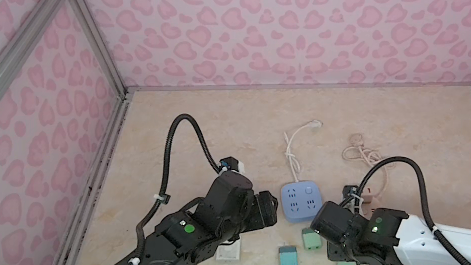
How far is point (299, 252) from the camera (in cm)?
89.0
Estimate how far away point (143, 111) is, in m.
1.19
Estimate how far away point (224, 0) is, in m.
1.03
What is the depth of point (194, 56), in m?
1.17
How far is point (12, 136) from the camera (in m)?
0.80
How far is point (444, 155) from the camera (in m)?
1.07
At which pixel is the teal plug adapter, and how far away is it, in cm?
(289, 257), 86.2 cm
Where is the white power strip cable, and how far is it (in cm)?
(314, 124), 111.2 cm
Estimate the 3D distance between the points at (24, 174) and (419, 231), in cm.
82.0
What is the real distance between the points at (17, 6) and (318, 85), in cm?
83.4
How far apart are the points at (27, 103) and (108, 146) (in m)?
0.31
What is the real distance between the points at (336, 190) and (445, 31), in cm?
57.3
